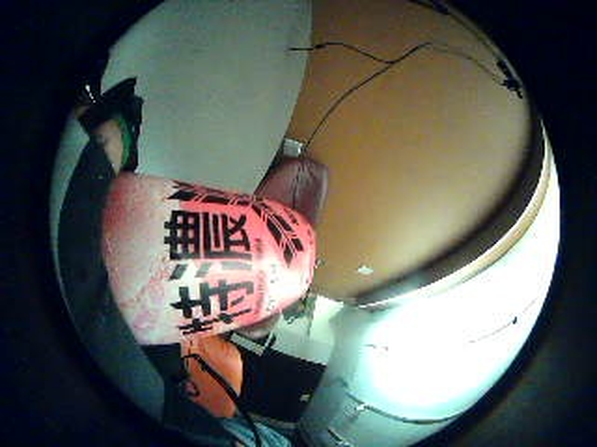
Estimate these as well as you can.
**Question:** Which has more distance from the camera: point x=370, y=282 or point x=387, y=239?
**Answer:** Point x=370, y=282.

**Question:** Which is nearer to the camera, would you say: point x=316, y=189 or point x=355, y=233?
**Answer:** Point x=316, y=189.

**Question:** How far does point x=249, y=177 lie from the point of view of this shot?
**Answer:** About 43.9 centimeters.

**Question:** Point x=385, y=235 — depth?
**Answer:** About 100.4 centimeters.

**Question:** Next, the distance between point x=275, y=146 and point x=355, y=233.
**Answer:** About 89.4 centimeters.

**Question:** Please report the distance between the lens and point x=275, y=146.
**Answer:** About 51.4 centimeters.

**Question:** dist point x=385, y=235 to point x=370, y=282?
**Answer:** About 87.6 centimeters.

